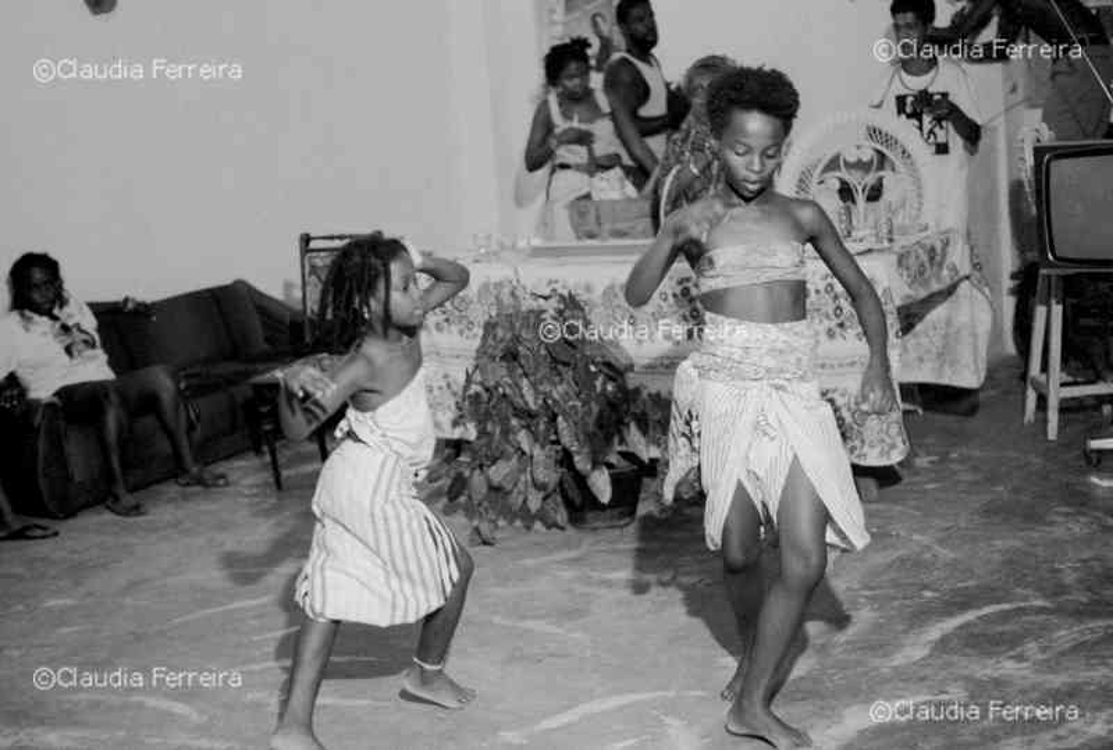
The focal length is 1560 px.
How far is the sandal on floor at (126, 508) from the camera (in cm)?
710.9
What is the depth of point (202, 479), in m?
7.543
